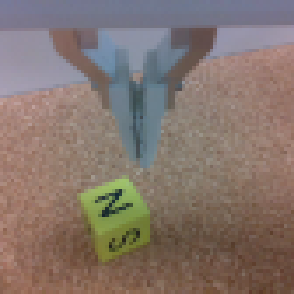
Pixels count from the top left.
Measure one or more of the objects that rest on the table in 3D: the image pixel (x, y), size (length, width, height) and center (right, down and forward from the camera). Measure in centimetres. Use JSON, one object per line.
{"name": "yellow letter cube", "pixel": [117, 218], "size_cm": [3.7, 3.4, 3.8], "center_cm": [-2.2, 5.0, 24.8]}

